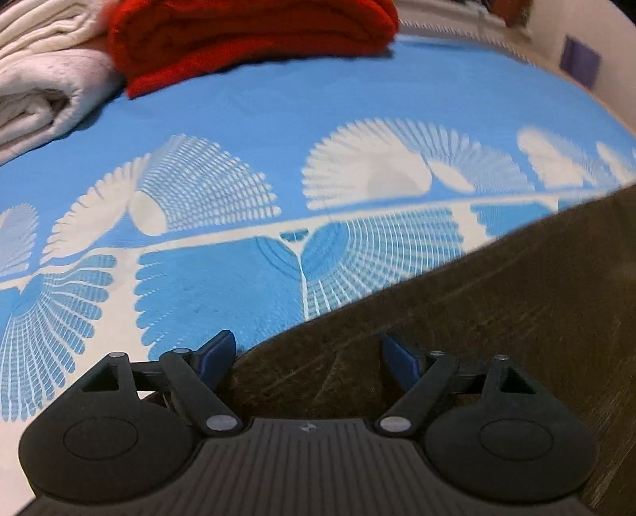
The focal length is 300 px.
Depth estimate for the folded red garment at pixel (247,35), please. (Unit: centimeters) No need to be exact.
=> That's 42 centimeters.
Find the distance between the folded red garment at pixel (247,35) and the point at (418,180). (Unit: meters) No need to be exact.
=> Roughly 0.43 meters.
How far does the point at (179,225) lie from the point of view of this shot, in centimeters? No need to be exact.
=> I'd estimate 24 centimeters.
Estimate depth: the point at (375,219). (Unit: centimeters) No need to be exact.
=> Looks like 24 centimeters.
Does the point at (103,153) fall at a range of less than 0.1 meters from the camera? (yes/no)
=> No.
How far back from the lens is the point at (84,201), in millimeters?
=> 272 millimeters from the camera.
